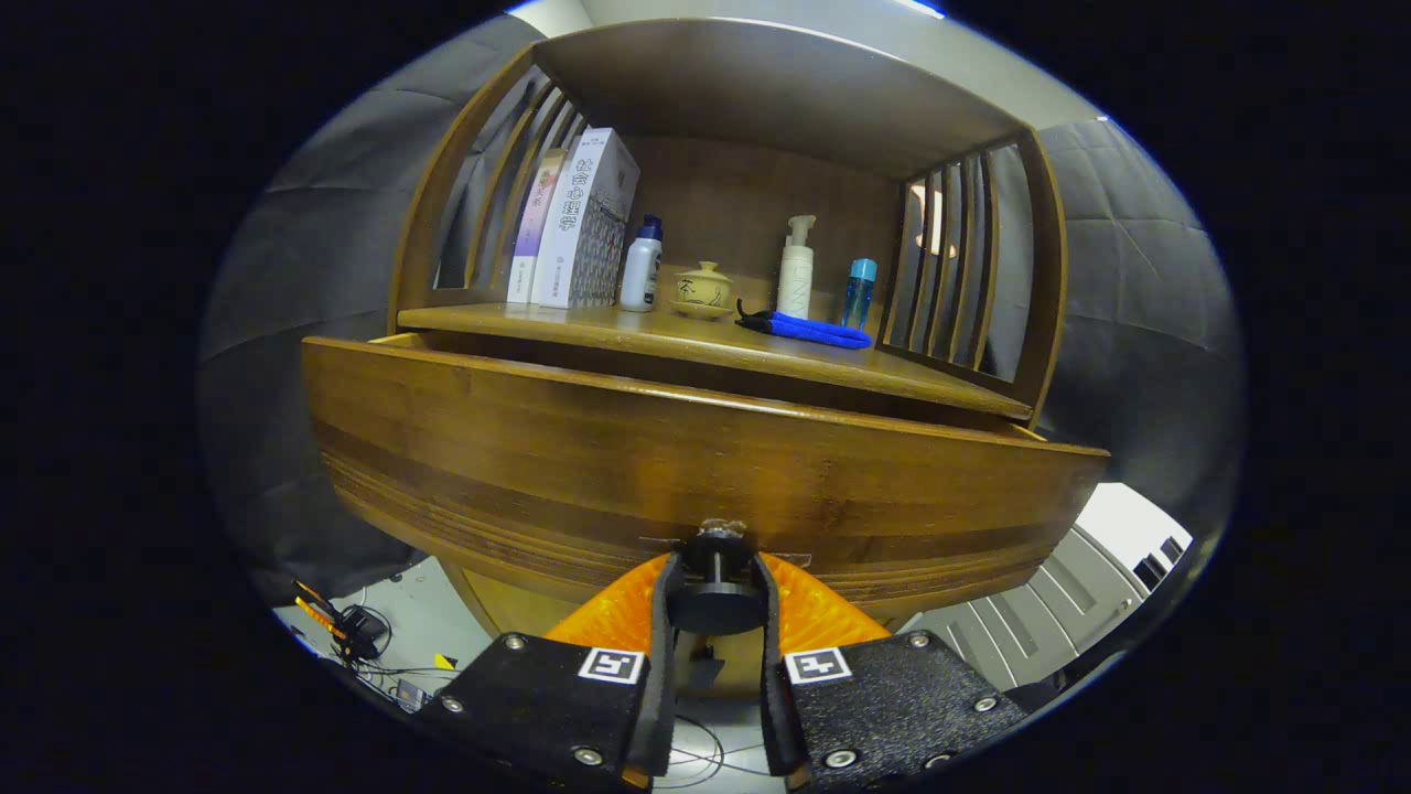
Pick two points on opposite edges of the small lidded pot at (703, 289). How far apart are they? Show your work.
Physical span ≈ 6.9 cm
Edge pixels: (672, 291), (730, 291)
Span in the image = 730 − 672 = 58 px
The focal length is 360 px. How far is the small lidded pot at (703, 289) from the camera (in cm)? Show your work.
Distance = focal length × physical span / span in the image = 360 × 6.9 / 58 = 42.8 cm
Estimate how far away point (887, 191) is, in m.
0.453
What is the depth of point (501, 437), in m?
0.131
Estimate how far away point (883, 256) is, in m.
0.500
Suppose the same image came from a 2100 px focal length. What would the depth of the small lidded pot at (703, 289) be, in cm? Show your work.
Distance = focal length × physical span / span in the image = 2100 × 6.9 / 58 = 249.8 cm
